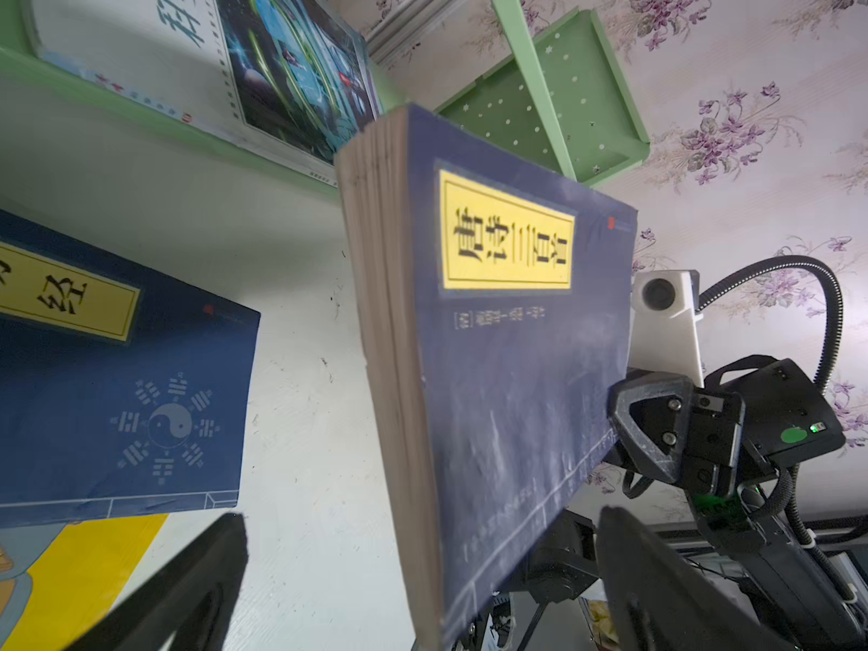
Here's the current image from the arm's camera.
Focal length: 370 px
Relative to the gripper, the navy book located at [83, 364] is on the left.
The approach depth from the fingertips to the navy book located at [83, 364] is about four inches.
